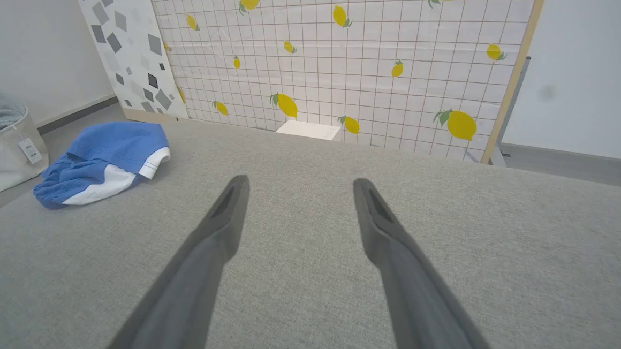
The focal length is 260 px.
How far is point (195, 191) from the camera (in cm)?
33.8
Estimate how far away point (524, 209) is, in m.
0.27
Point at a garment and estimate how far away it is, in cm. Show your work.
Position in the image: (118, 150)
Edge pixels: (34, 187), (165, 135)
Apparent size = sqrt((165 - 34)^2 + (187 - 135)^2) = 141 px
True size ≈ 18.9 cm
Distance from the camera = focal length * true size / apparent size = 260 * 18.9 / 141 = 34.9 cm
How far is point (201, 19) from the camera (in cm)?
99.4
